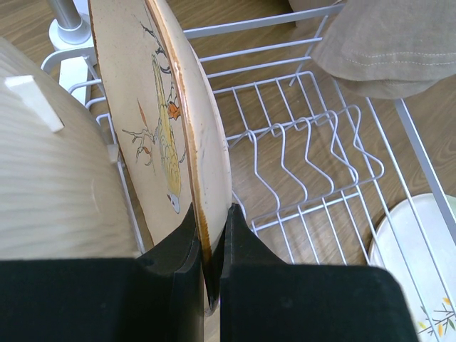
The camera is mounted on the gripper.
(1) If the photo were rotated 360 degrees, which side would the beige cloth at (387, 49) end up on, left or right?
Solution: right
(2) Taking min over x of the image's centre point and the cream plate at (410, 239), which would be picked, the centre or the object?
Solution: the centre
